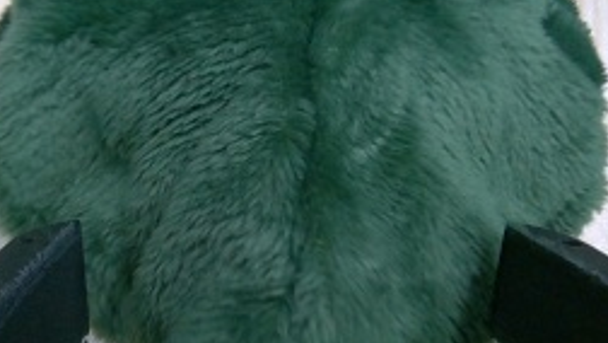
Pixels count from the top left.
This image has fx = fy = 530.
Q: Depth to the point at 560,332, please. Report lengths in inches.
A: Roughly 3.2 inches
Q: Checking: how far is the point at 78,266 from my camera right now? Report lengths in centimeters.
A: Roughly 8.4 centimeters
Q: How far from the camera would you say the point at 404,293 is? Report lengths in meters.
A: Roughly 0.094 meters
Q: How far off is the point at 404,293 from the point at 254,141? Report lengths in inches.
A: Roughly 1.5 inches
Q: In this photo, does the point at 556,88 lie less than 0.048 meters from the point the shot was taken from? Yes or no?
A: No
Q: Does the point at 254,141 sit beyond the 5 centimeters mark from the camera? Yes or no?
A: Yes
